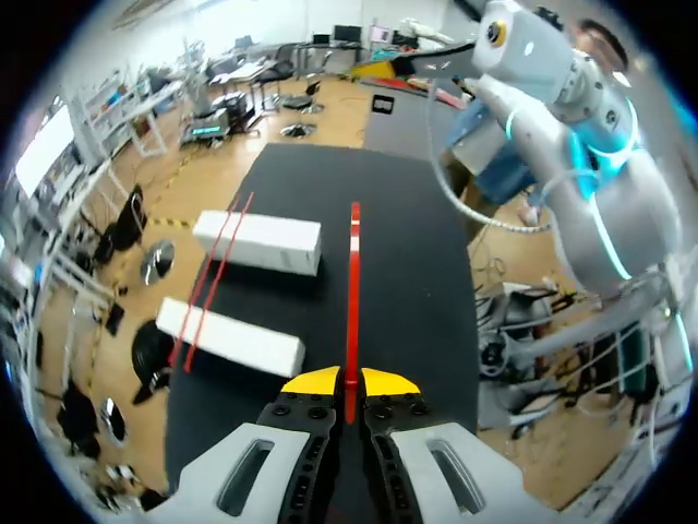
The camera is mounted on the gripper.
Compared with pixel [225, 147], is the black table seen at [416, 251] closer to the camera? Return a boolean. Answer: True
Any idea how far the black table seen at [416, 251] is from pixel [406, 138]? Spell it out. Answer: One hundred forty-four centimetres.
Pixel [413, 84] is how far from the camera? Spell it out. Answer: One hundred twenty-seven centimetres.
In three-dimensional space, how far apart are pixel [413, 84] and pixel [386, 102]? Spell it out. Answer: Twenty-eight centimetres.
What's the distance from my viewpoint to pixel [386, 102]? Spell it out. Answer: One hundred thirty-five centimetres.
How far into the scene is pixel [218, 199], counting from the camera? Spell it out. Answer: One hundred fifty-nine centimetres.
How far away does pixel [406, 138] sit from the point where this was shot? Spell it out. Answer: One hundred fifty-eight centimetres.
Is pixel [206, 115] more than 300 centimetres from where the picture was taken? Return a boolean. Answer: False
